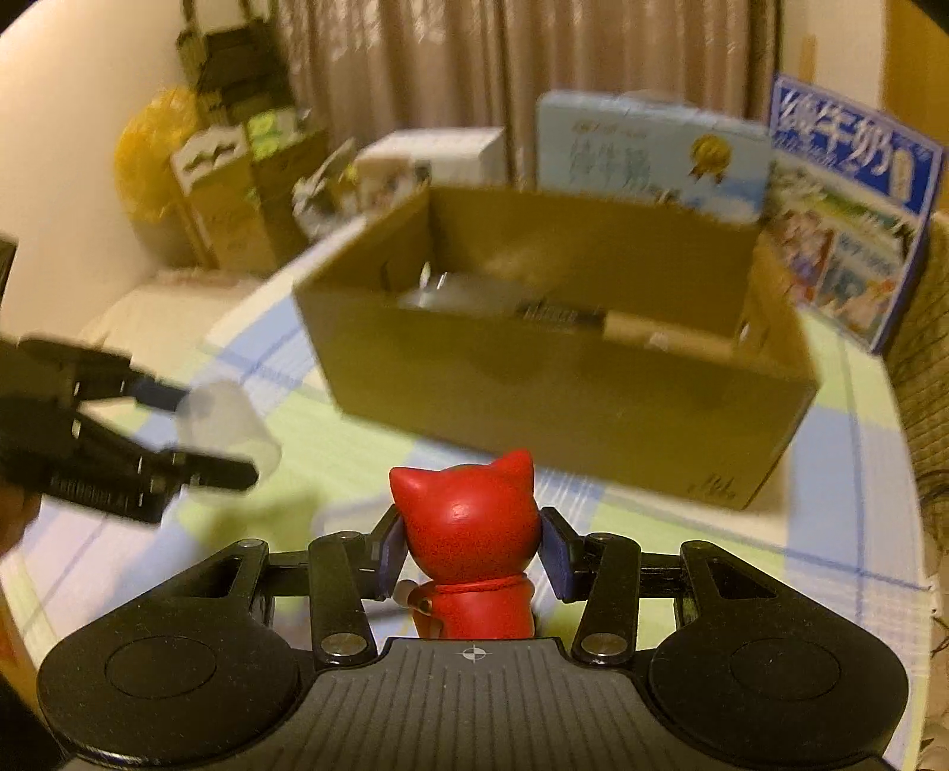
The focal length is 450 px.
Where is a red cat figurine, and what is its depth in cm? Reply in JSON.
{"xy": [473, 520], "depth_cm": 11.6}
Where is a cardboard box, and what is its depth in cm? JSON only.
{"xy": [700, 421], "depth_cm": 23.0}
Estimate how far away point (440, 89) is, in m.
1.26
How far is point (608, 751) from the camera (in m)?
0.04
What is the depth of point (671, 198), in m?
0.43
